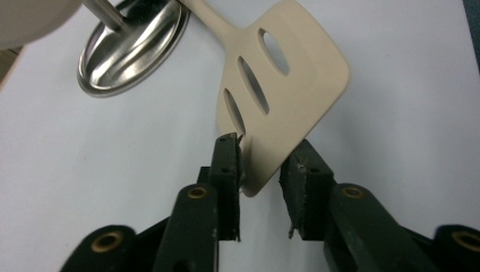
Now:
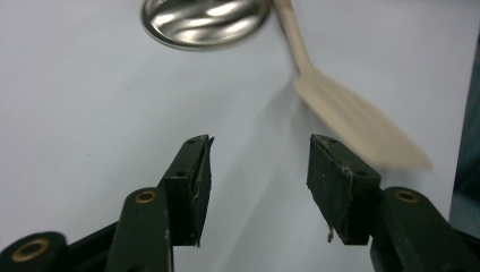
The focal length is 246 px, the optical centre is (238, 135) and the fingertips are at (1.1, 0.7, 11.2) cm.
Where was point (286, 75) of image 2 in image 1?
[220, 70]
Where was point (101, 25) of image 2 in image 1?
[50, 110]
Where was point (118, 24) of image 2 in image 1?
[63, 100]
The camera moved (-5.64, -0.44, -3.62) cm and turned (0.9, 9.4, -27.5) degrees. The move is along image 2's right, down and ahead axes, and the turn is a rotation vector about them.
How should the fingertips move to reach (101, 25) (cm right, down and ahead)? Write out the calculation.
Same point in image 1: (50, 110)
Lens distortion: small
Without the rotation = (50, 110) rotated by (-0.9, -9.4, 27.5) degrees = (18, 4)
Disparity in x = 18 - 101 = -83 px
Pixels from centre = 18 - 238 = -220 px
Depth = (focal length × move right - pixels from centre × move ahead) / disparity = (246 × (-5.64) - (-220) × (-3.62)) / (-83) = (-1387.44 - 796.4) / (-83) = -2183.84 / (-83) = 26.3 cm
Right of the camera ≈ -14.8 cm
Down from the camera ≈ -11.9 cm
Offset = (right, down, depth) - fingertips = (-14.8, -11.9, 26.3) - (1.1, 0.7, 11.2) = (-15.9, -12.6, 15.1) cm
Between the fingers? no
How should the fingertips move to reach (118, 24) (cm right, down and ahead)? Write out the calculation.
Same point in image 1: (63, 100)
Lens distortion: small
Without the rotation = (63, 100) rotated by (-0.9, -9.4, 27.5) degrees = (39, 2)
Disparity in x = 39 - 118 = -79 px
Pixels from centre = 39 - 238 = -199 px
Depth = (focal length × move right - pixels from centre × move ahead) / disparity = (246 × (-5.64) - (-199) × (-3.62)) / (-79) = (-1387.44 - 720.38) / (-79) = -2107.82 / (-79) = 26.7 cm
Right of the camera ≈ -13.2 cm
Down from the camera ≈ -12.2 cm
Offset = (right, down, depth) - fingertips = (-13.2, -12.2, 26.7) - (1.1, 0.7, 11.2) = (-14.3, -12.9, 15.5) cm
Between the fingers? no
